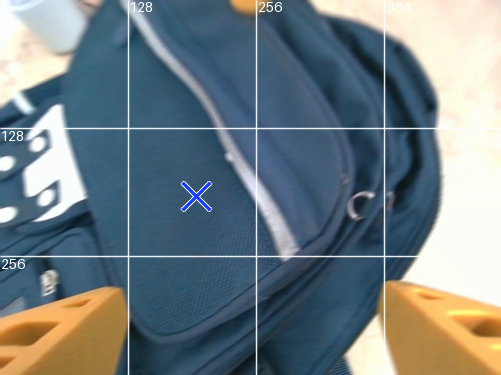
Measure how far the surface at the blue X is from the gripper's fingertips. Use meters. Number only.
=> 0.085
